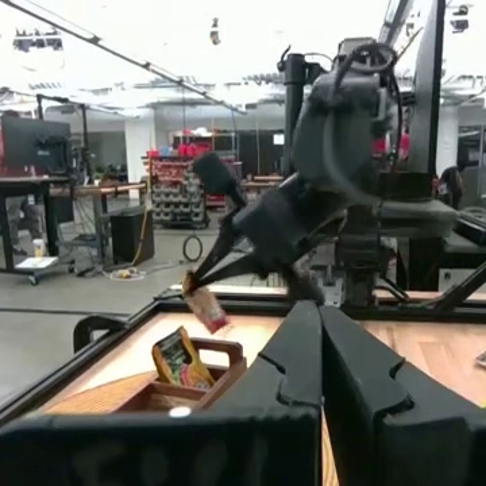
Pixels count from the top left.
How far do you have to raise or lower the gripper, in its own frame, to point straight at the packet at <181, 370> in inches?
9.7 in down relative to the gripper axis.
How far must I push the gripper forward so the fingertips line up with the packet at <181, 370> in inches?
Approx. 12.7 in.
Lateral offset direction of the packet at <181, 370> relative to the TCP: left or right?
Pretty sure it's left.
